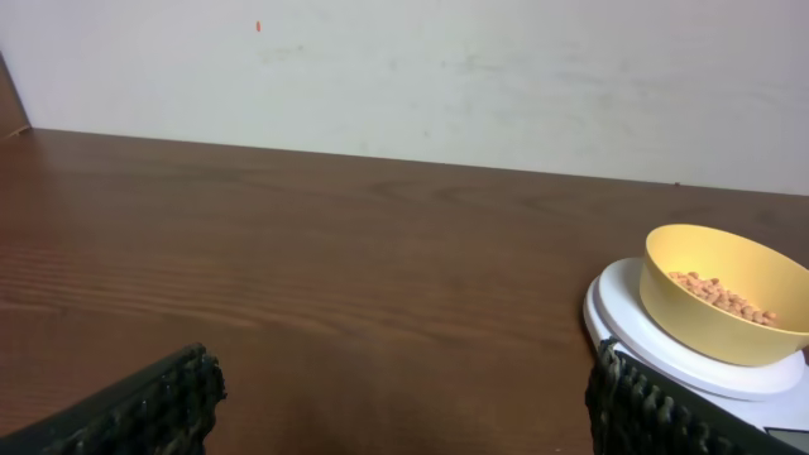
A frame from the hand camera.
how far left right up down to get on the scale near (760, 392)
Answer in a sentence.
0.223 metres to the right and 0.134 metres down should do it.

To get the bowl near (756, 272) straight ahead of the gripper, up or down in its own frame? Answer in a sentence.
For pointing at the bowl near (756, 272), the required vertical shift in the gripper frame is down.

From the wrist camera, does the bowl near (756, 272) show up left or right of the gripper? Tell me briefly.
Hmm, right.

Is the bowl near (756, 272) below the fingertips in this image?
No.

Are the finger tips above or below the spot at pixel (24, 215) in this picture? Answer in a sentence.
The finger tips appear below the spot at pixel (24, 215) in the picture.

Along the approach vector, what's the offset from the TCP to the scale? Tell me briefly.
0.115 metres from the fingertips.

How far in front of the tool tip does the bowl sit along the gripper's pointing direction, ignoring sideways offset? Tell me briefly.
0.200 metres from the fingertips.

